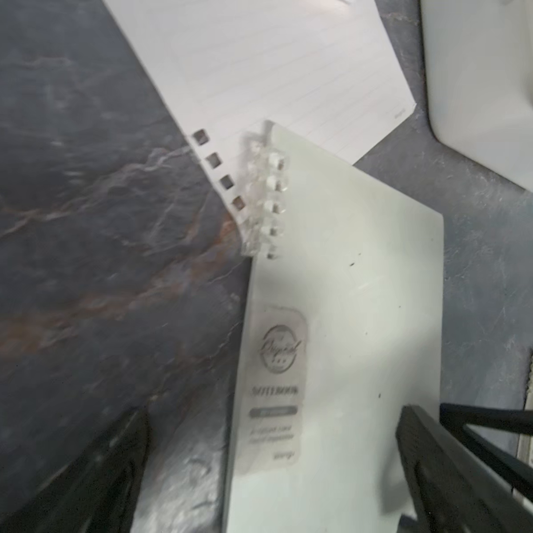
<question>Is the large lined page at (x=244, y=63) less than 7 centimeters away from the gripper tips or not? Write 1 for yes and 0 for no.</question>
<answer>0</answer>
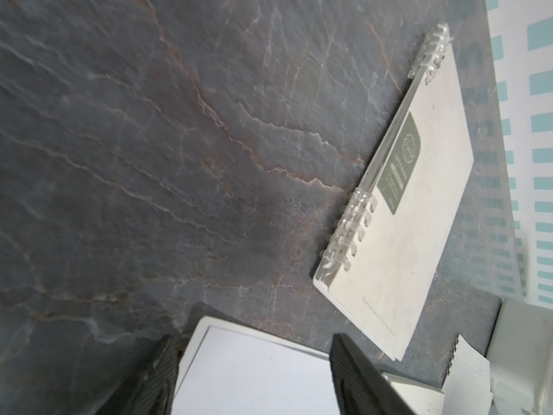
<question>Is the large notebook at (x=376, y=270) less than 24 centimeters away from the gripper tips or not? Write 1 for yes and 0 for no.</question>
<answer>1</answer>
